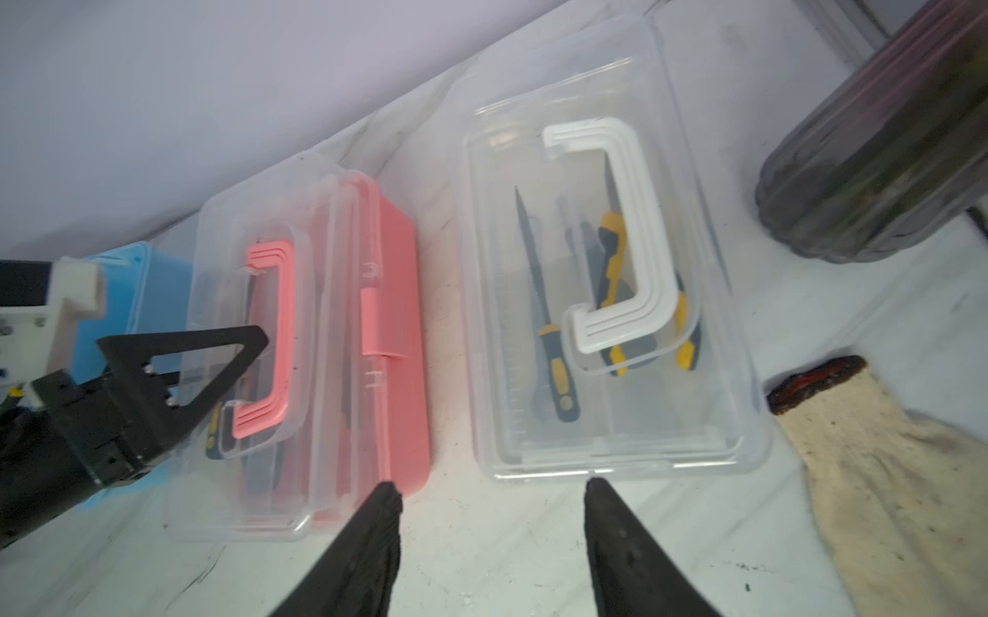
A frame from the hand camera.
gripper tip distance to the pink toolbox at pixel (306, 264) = 23 cm
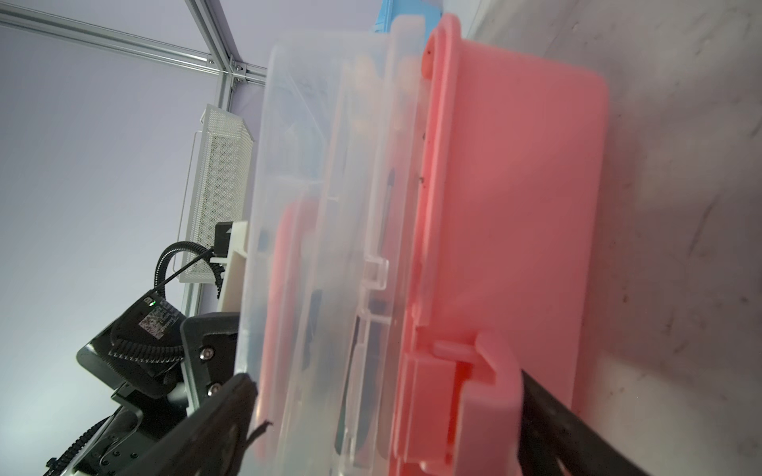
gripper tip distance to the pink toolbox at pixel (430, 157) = 8 cm
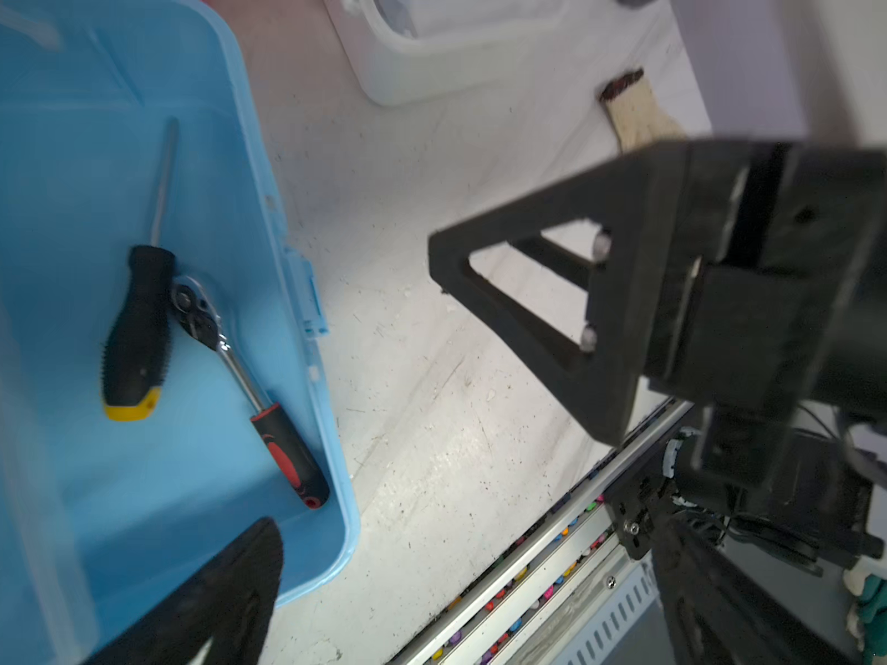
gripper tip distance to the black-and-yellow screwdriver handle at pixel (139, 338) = 22 cm
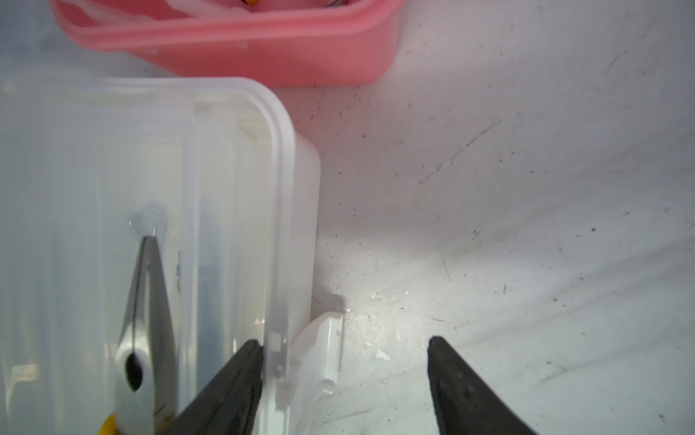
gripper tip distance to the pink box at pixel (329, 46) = 12 cm
